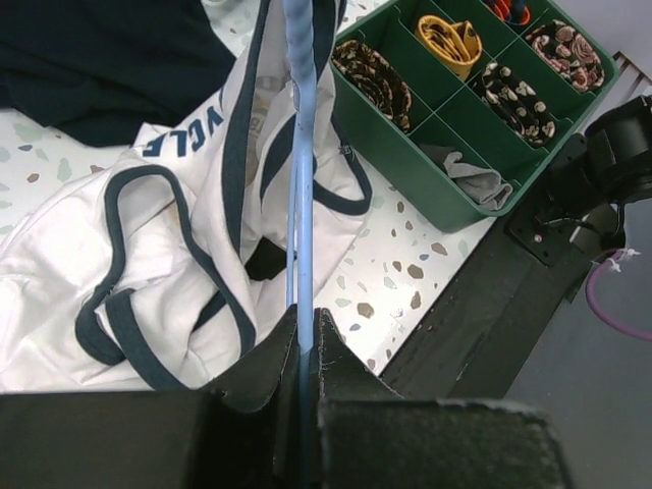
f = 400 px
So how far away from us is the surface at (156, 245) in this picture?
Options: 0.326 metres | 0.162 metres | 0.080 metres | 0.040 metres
0.326 metres
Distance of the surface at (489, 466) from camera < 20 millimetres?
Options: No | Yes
No
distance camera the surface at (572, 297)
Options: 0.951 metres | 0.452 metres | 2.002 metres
0.452 metres
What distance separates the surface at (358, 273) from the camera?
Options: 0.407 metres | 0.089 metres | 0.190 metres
0.407 metres
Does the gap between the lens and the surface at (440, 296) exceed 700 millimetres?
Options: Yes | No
No
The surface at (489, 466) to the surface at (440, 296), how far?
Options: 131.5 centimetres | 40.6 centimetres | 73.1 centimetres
40.6 centimetres
